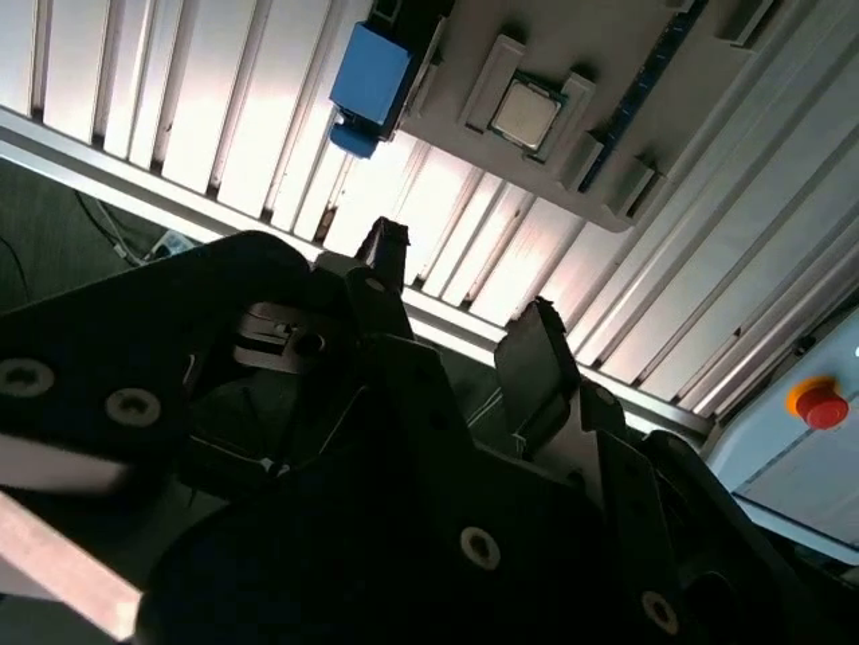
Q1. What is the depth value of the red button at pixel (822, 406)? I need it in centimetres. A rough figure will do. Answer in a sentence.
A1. Seen from the camera, the red button at pixel (822, 406) lies at a depth of 37 centimetres.

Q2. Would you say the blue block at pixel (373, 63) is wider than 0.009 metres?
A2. Yes

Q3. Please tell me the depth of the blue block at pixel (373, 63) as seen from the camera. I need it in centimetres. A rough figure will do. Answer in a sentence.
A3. The camera is separated from the blue block at pixel (373, 63) by 18 centimetres.

